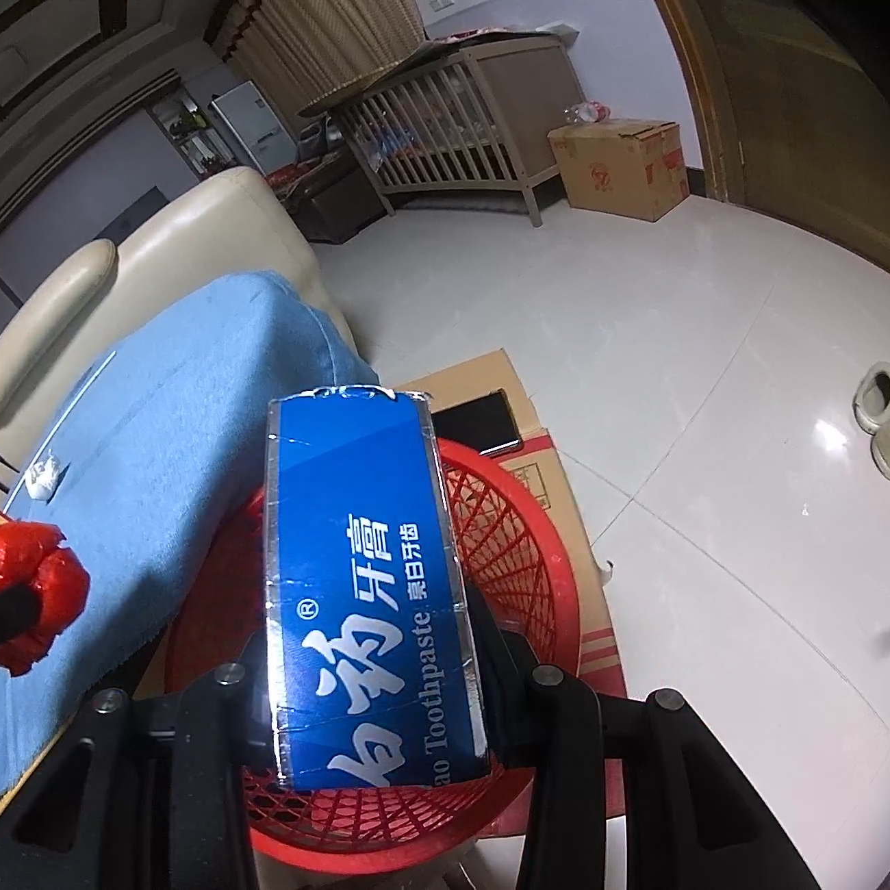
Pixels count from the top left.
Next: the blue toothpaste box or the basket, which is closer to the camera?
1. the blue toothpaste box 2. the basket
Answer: 1
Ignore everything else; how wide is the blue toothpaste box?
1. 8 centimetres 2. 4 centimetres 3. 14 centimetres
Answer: 2
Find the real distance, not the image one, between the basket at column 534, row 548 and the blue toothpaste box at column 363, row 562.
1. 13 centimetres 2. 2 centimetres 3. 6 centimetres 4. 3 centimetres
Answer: 1
